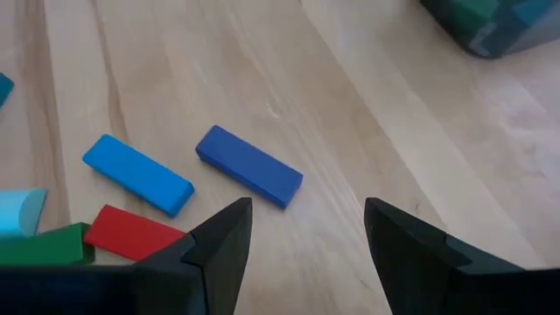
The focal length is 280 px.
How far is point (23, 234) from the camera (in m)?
0.17
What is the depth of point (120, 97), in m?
0.23
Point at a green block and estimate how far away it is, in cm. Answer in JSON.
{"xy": [57, 248], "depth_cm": 16.8}
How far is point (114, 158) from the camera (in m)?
0.19
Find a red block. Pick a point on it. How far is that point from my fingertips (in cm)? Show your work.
Where the fingertips would meet: at (308, 207), depth ≈ 10.9 cm
Red block: at (125, 233), depth ≈ 17.2 cm
Forward = object depth − fingertip depth = 17.2 − 10.9 = 6.3 cm
Right of the fingertips ≈ -10.5 cm
Down from the fingertips ≈ 2.7 cm
Distance = √(forward² + right² + down²) = √(6.3² + (-10.5)² + 2.7²) = 12.5 cm
